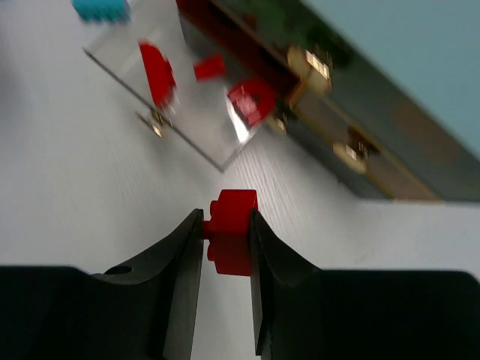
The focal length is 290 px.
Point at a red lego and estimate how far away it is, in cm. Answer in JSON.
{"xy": [226, 230], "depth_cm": 13.4}
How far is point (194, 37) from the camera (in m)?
0.354
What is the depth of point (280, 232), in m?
0.405
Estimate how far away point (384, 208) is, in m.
0.415
